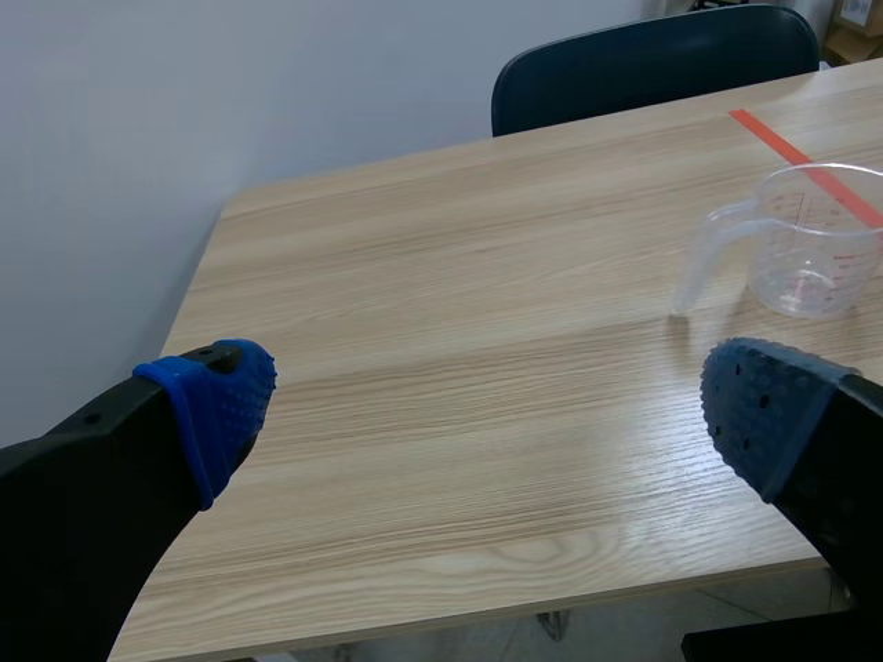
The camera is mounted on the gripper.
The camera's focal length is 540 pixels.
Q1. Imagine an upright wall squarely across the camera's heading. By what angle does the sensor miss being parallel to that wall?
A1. roughly 42 degrees

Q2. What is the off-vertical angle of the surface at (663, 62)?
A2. roughly 34 degrees

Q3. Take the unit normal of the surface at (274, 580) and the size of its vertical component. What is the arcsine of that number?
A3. roughly 90 degrees

